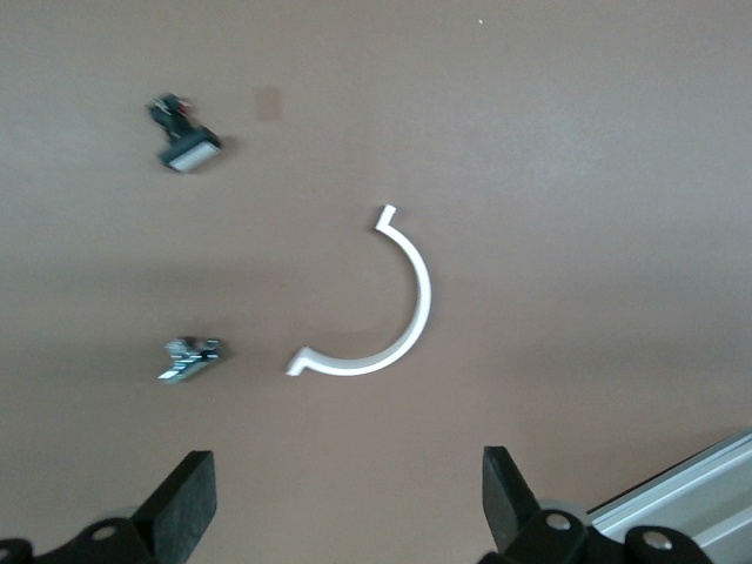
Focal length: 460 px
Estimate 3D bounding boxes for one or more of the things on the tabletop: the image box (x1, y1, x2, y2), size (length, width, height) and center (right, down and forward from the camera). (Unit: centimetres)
1. shiny metal clip: [159, 336, 220, 383], [5.2, 4.3, 1.8], [-18.4, 7.8, 45.4] cm
2. white curved plastic part: [287, 204, 431, 376], [19.1, 9.5, 1.8], [0.1, 3.0, 45.9] cm

